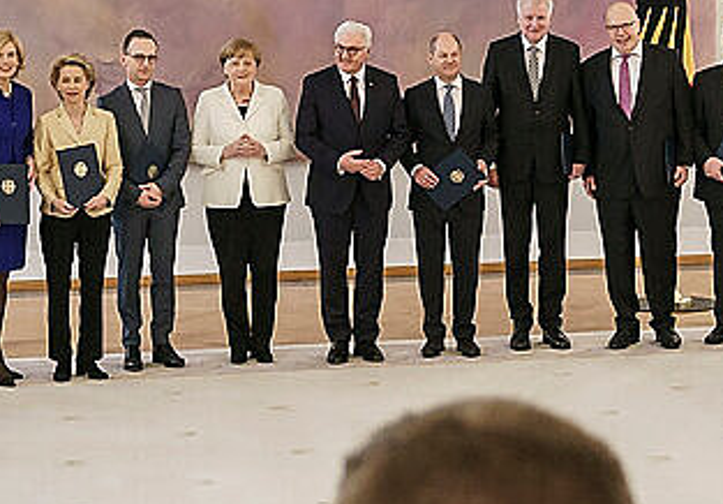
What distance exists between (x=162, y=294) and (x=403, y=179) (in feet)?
12.4

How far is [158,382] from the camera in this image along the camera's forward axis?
9.54m

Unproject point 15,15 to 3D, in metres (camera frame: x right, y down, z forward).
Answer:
(-2.21, -1.51, 12.96)

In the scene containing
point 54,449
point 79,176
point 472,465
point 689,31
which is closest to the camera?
point 472,465

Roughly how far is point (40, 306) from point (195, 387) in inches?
125

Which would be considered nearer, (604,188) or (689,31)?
(604,188)

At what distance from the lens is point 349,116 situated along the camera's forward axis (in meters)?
10.1

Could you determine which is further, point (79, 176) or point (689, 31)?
point (689, 31)

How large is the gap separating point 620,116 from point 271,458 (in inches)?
129

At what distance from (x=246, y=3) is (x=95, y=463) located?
235 inches

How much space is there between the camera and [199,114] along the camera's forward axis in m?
10.2

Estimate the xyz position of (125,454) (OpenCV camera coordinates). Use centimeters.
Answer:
(-92, 79, 794)

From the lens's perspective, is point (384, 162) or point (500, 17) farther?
point (500, 17)

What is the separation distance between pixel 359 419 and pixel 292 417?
0.95 feet

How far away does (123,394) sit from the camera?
9255 mm

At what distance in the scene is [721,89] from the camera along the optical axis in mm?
10228

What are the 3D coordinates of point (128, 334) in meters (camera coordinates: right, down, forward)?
(-1.14, 0.40, 9.91)

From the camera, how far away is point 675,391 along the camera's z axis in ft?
29.7

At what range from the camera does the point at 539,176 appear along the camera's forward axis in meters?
10.3

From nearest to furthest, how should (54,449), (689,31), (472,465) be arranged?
(472,465) < (54,449) < (689,31)

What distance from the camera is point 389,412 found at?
29.1 ft

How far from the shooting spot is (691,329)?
10964mm

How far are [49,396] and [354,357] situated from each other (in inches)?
67.5
